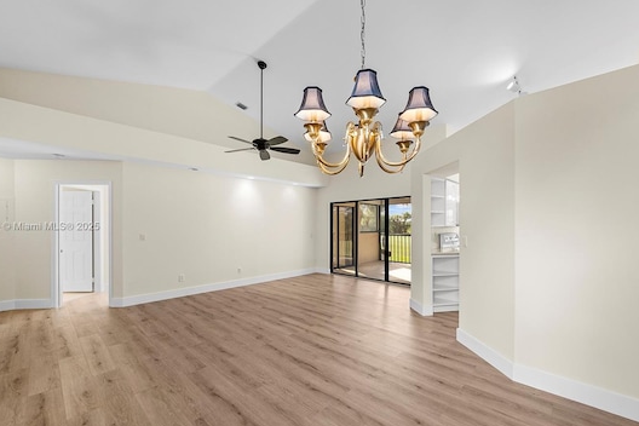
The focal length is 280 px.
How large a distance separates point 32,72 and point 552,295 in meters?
7.05

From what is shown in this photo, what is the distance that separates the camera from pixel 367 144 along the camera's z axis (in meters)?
2.53

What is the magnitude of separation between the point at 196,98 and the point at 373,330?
5486mm

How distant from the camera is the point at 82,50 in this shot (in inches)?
159

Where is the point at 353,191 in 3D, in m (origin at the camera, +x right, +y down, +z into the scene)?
(0.96, -0.54, 7.61)

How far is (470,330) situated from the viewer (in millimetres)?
3021

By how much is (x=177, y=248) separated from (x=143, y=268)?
0.66 metres

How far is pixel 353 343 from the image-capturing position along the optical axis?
10.6ft

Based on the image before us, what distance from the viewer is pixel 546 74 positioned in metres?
3.98

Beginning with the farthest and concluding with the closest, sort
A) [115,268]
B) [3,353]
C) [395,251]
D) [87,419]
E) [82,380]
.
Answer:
[395,251]
[115,268]
[3,353]
[82,380]
[87,419]

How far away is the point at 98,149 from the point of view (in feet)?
14.6

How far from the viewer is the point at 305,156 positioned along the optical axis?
27.0 ft

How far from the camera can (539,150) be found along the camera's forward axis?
7.58 ft

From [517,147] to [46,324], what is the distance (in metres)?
6.23

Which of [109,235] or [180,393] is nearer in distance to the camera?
[180,393]

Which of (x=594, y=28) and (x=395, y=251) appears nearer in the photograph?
(x=594, y=28)

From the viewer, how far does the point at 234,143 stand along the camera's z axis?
6336 millimetres

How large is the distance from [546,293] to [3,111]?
6.27 metres

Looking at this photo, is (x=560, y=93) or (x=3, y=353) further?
(x=3, y=353)

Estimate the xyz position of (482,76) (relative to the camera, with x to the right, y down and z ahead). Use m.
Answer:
(2.42, -2.00, 4.18)

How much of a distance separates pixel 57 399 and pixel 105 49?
164 inches

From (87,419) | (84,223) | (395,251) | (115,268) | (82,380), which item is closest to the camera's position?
(87,419)

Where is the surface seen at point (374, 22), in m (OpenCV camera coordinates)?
(0.68, -2.29, 3.52)
